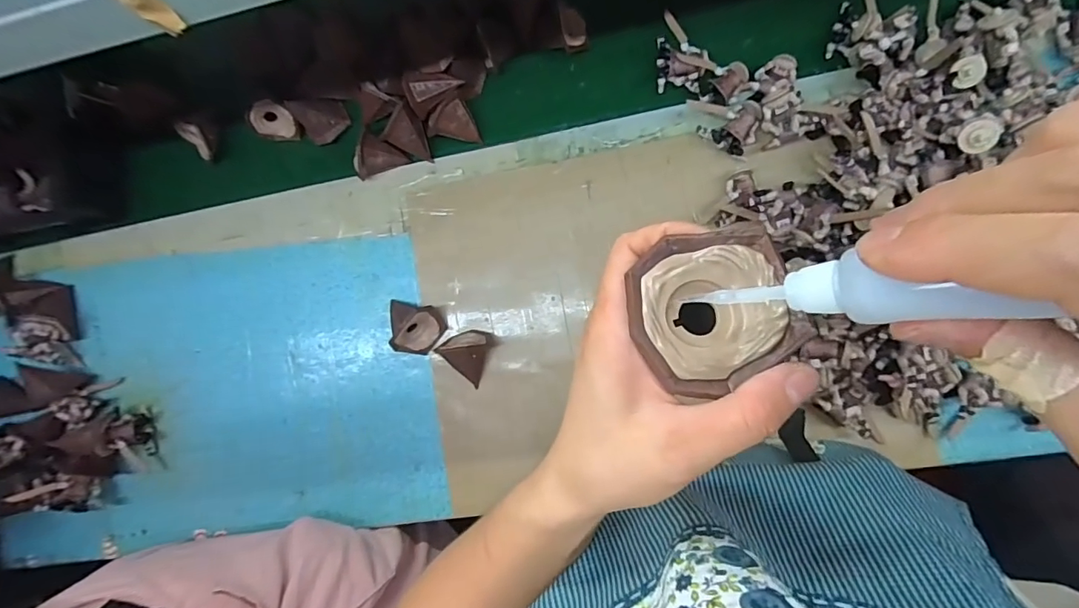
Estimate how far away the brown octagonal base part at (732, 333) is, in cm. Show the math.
Opposite edges: (637, 348), (785, 267)
Real size ≈ 6.5 cm
Apparent size = √((785 − 637)² + (348 − 267)²) = 169 px
Focal length ≈ 490 px
Distance from the camera = focal length × real size / apparent size = 490 × 6.5 / 169 = 18.8 cm
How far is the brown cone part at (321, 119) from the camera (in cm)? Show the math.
Opposite edges: (287, 110), (346, 110)
Real size ≈ 7.4 cm
Apparent size = 346 − 287 = 59 px
Distance from the camera = focal length × real size / apparent size = 490 × 7.4 / 59 = 61.5 cm
